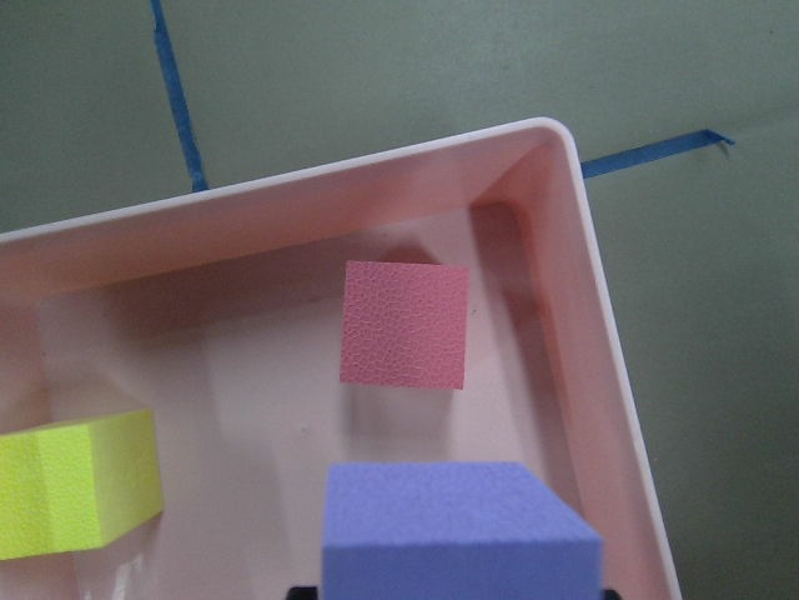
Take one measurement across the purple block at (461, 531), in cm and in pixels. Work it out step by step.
Actual span ≈ 5.5 cm
Opposite edges: (325, 531), (593, 531)
Apparent span = 593 − 325 = 268 px
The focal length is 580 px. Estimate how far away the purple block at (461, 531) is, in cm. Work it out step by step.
Distance from the camera = focal length × actual span ÷ apparent span = 580 × 5.5 ÷ 268 = 11.9 cm
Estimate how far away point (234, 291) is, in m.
0.352
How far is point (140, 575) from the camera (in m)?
0.341
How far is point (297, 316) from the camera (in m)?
0.349
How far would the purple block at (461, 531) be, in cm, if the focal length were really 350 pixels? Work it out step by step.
Distance from the camera = focal length × actual span ÷ apparent span = 350 × 5.5 ÷ 268 = 7.2 cm
